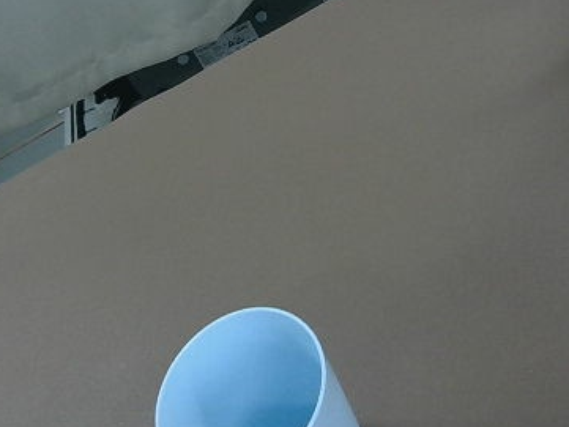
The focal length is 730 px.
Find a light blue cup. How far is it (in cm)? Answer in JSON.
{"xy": [256, 423], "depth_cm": 34.9}
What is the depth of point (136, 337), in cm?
45.9
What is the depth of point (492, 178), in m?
0.415
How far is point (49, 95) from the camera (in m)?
1.272
